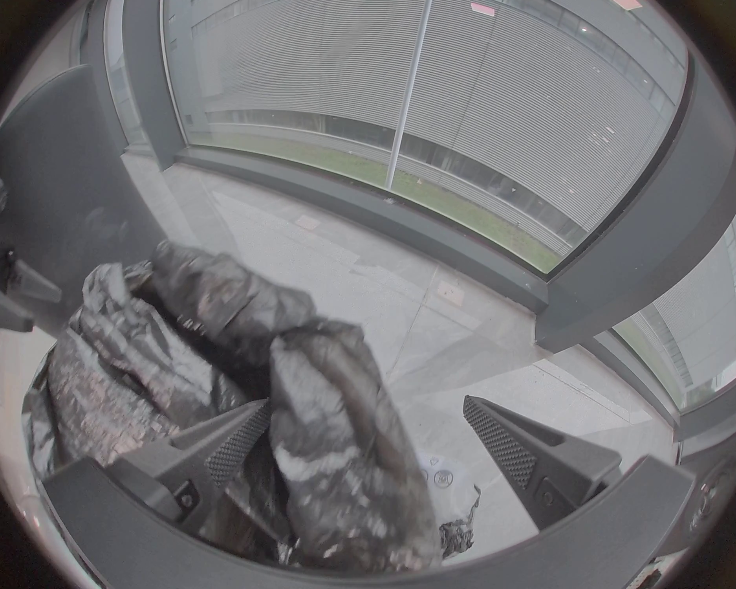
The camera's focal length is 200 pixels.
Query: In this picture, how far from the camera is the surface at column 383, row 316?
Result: 33.5 cm
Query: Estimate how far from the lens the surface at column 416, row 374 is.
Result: 28.9 cm
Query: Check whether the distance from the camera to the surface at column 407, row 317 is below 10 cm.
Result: nope
